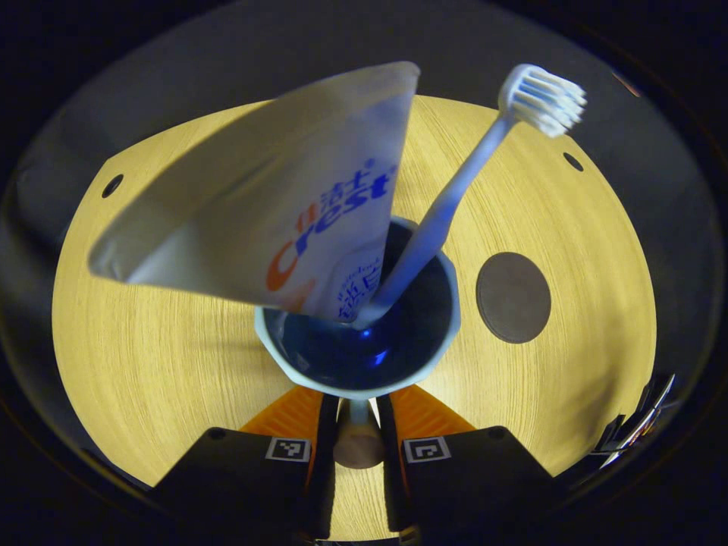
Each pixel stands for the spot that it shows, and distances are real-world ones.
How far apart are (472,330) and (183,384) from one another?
0.944ft

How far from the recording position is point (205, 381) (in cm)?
16.7

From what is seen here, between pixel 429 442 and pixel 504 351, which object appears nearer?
pixel 429 442

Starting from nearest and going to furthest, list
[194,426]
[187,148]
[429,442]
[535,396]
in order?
[429,442]
[194,426]
[535,396]
[187,148]

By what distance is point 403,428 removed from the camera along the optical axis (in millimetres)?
70

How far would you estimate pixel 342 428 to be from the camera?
0.07 m

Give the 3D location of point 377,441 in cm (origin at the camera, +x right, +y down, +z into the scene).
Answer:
(0.5, 6.8, 6.7)

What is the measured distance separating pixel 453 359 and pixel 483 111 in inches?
19.73

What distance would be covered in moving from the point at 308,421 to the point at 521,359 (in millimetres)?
229

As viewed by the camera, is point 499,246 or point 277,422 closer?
point 277,422

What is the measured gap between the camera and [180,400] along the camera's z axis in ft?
0.51

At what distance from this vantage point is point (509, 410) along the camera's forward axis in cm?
18.3

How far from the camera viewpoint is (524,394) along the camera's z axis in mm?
188

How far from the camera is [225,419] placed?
157 mm

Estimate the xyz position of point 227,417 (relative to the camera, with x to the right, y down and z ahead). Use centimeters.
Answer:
(-12.4, 15.0, 15.8)

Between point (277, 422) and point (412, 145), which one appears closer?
point (277, 422)

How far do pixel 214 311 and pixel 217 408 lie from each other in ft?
0.35

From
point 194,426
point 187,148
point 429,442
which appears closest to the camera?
point 429,442

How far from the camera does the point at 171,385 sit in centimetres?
15.9

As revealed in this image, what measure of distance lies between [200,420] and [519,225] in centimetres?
42.9

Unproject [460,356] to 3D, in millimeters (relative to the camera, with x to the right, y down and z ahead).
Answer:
(90, 87, 199)

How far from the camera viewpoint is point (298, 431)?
0.215 feet

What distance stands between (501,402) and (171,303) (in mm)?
354
